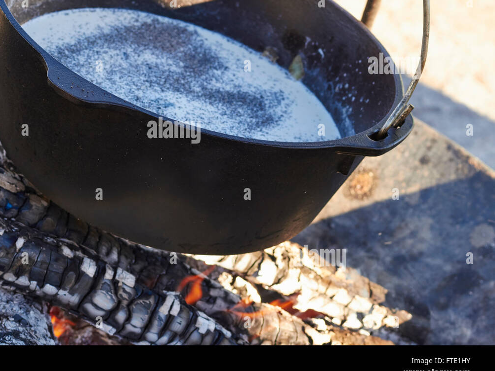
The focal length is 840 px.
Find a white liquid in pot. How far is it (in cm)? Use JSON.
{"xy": [184, 72], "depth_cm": 66.7}
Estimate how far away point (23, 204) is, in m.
0.627
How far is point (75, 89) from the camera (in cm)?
50.4
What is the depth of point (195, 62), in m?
0.685
